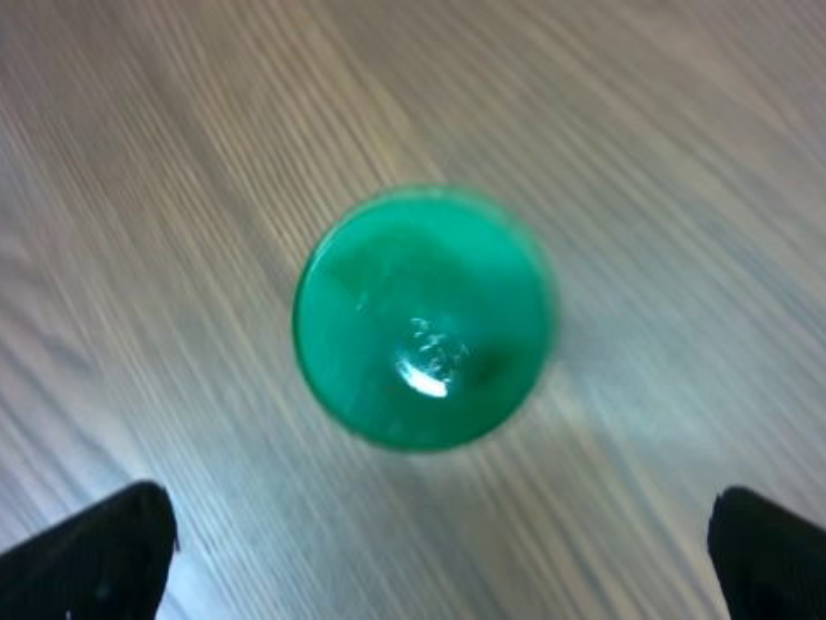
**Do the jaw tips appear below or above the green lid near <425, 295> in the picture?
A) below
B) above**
A

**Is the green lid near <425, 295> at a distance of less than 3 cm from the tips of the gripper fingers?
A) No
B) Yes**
A

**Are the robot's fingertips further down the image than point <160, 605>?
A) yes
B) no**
B

